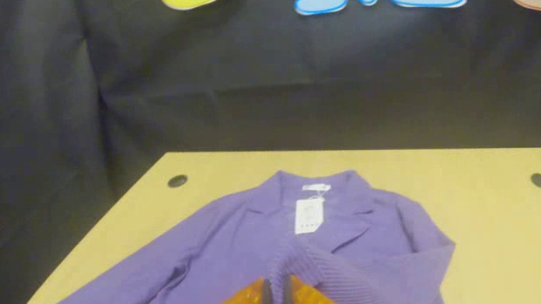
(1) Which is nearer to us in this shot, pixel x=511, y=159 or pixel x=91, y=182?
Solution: pixel x=511, y=159
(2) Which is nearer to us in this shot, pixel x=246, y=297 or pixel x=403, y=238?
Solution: pixel x=246, y=297
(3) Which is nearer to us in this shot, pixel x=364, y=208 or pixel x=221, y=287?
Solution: pixel x=221, y=287
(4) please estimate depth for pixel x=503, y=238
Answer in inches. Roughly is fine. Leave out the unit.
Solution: 12
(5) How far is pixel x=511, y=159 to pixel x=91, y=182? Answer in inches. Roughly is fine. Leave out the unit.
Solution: 53
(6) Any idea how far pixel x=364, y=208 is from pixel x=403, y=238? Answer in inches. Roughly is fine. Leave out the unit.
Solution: 4
